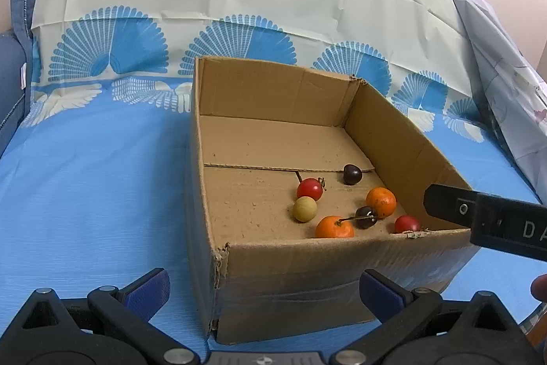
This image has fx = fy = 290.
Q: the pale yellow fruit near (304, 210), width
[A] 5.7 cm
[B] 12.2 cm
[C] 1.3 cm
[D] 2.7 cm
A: D
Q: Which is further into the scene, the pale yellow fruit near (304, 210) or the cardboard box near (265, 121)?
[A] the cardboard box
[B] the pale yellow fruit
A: A
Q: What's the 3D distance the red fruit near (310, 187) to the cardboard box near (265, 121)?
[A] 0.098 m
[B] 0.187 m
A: B
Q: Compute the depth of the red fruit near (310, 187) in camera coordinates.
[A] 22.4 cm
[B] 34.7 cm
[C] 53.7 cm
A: B
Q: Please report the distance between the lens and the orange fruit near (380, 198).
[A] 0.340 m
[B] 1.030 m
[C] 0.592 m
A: A
